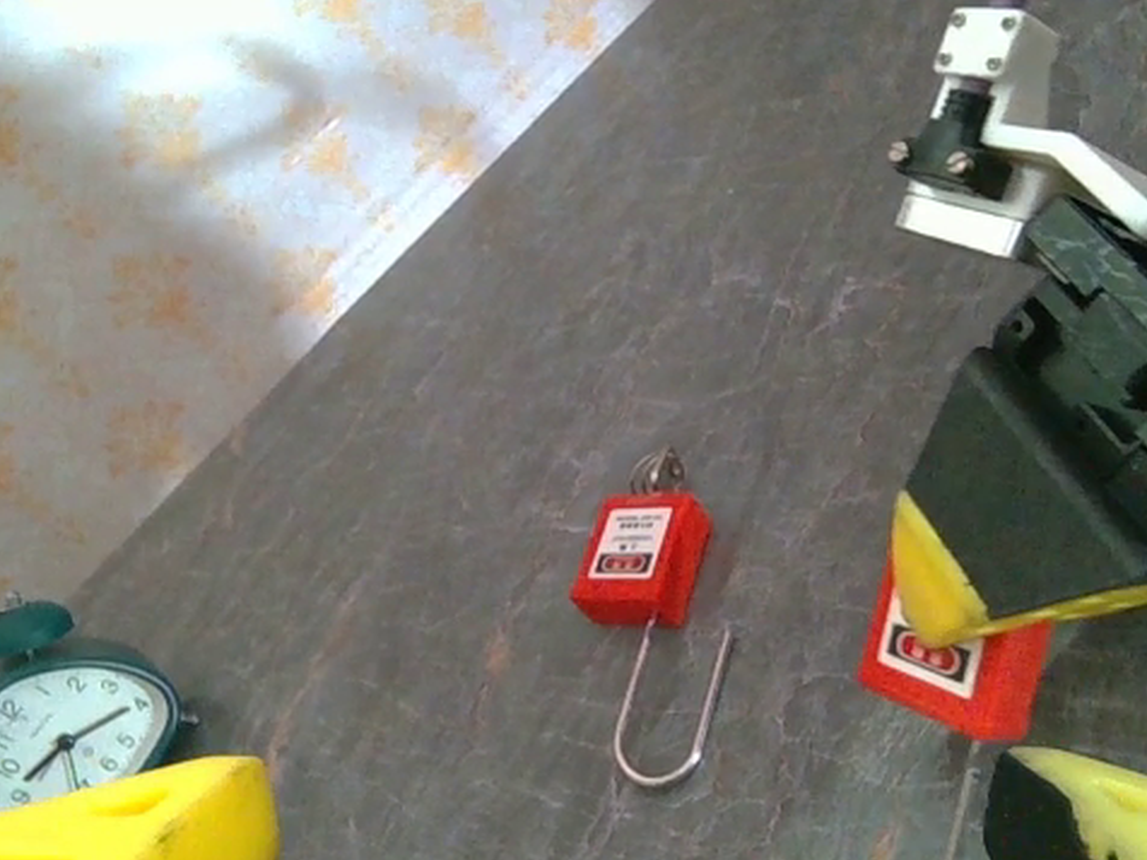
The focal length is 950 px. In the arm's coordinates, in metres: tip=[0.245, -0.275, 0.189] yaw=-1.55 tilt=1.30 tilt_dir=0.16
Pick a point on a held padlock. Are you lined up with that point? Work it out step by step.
Held padlock: at (950, 668)
Going straight down, the gripper lands: below the picture
Error right in the picture ≈ 0.023 m
Error up in the picture ≈ 0.087 m
Picture right, in the arm's axes = (cos(yaw), sin(yaw)) = (cos(-1.55), sin(-1.55)) = (0.021, -1.000)
Picture up, in the arm's axes = (-sin(yaw), cos(yaw)) = (1.000, 0.021)
Move = error right * picture right + error up * picture up = 0.023 * (0.021, -1.000) + 0.087 * (1.000, 0.021) = (0.087, -0.021) m
Target = tip + move = (0.245, -0.275) + (0.087, -0.021) = (0.332, -0.296) m
Distance to move = sqrt(0.087^2 + (-0.021)^2) = 0.089 m
Lined up (within 0.02 m)? 0.089 >= 0.02, so no
